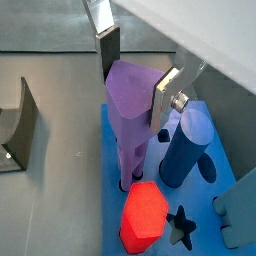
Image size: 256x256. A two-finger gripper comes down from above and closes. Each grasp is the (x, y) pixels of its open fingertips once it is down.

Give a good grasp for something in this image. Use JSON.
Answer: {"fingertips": [[167, 127], [208, 162]]}

